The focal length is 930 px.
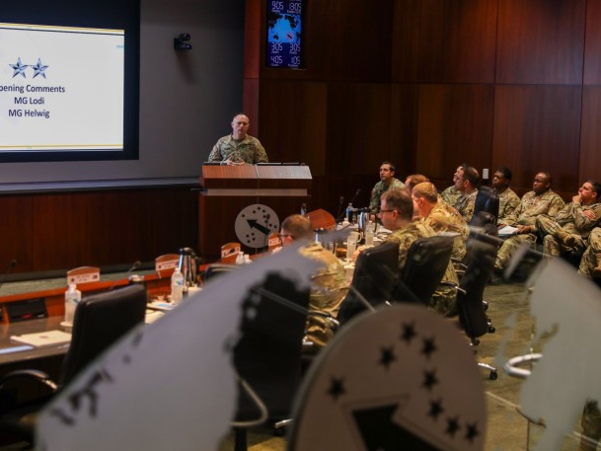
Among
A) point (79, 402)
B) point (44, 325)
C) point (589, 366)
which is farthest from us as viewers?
point (44, 325)

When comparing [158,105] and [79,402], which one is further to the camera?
[158,105]

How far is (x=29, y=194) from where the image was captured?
26.8ft

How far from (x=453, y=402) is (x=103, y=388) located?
320mm

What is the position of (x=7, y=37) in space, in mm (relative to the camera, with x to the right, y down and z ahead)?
(-2656, -1708, 8441)

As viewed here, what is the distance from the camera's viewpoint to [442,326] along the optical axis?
0.83 meters

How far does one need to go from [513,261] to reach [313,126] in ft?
31.0

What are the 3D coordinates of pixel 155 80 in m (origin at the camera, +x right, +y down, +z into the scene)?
(-1.49, -1.49, 9.56)

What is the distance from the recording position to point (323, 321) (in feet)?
2.86

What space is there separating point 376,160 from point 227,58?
220 centimetres

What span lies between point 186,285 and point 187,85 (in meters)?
5.55

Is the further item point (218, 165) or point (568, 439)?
point (218, 165)

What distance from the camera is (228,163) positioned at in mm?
7806

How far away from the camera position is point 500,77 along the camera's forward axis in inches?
394

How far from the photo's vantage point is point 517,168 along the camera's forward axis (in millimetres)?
9769

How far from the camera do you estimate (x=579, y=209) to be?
8.41 m

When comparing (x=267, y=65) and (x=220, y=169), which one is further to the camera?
(x=267, y=65)

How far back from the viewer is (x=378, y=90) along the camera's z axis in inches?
433

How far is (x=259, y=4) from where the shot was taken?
969cm

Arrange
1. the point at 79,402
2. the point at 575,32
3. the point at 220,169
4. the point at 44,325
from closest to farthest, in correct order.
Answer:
the point at 79,402 < the point at 44,325 < the point at 220,169 < the point at 575,32

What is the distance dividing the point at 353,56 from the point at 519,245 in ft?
32.1

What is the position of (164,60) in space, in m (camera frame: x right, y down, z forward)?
(-1.40, -1.70, 9.59)

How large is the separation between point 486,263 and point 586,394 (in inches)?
10.4
